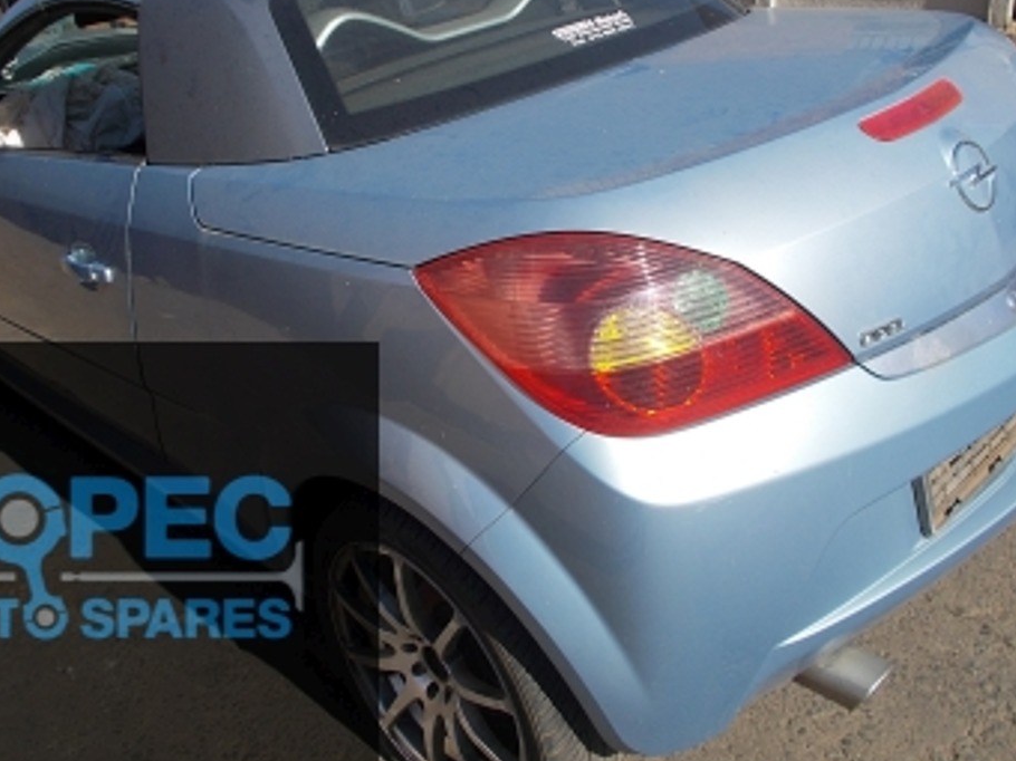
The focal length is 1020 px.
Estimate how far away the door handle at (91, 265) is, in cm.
204.0
